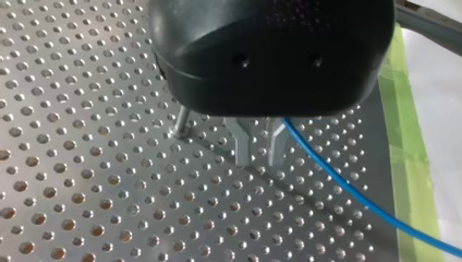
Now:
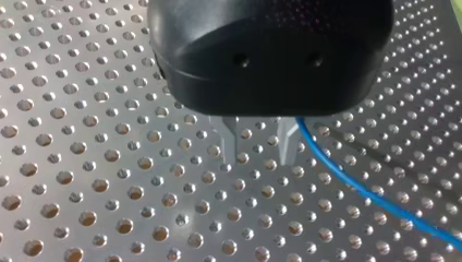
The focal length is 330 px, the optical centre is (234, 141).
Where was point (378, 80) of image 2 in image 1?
hidden
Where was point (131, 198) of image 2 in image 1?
[64, 228]
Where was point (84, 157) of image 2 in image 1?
[25, 194]
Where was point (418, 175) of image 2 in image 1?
[315, 201]
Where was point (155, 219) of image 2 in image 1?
[84, 247]
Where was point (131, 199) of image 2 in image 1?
[64, 230]
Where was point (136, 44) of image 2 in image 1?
[77, 87]
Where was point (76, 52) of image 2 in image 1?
[22, 97]
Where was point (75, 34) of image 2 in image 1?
[22, 79]
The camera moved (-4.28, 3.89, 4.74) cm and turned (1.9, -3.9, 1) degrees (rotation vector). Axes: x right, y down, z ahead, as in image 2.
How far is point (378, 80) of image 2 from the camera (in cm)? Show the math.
Same point in image 1: hidden, so can't triangulate
Estimated depth ≈ 29.4 cm
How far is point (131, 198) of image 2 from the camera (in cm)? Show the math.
Same point in image 1: (64, 228)
Lens distortion: small
Without the rotation = (64, 228) rotated by (-1.9, 3.9, -1) degrees = (92, 240)
Parallax in y = 240 - 198 = 42 px
Pixels from centre = 240 - 141 = 99 px
Depth = (focal length · move down - pixels from centre · move ahead) / parallax = (330 · 3.89 - 99 · 4.74) / 42 = (1283.7 - 469.26) / 42 = 814.44 / 42 = 19.4 cm
